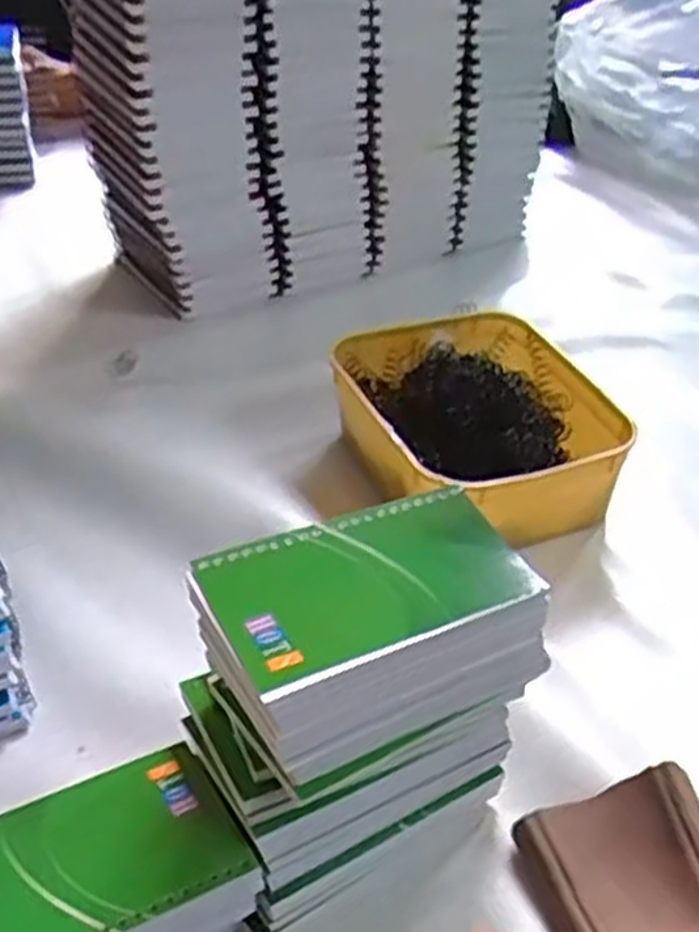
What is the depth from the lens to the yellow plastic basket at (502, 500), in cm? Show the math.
Edges: (341, 429), (637, 431)
Real span across the line of sight ≈ 20.4 cm
Span in pixels = √((637 - 341)² + (431 - 429)²) = 296 px
Focal length ≈ 990 px
Depth = focal length × real span / span in pixels = 990 × 20.4 / 296 = 68.2 cm
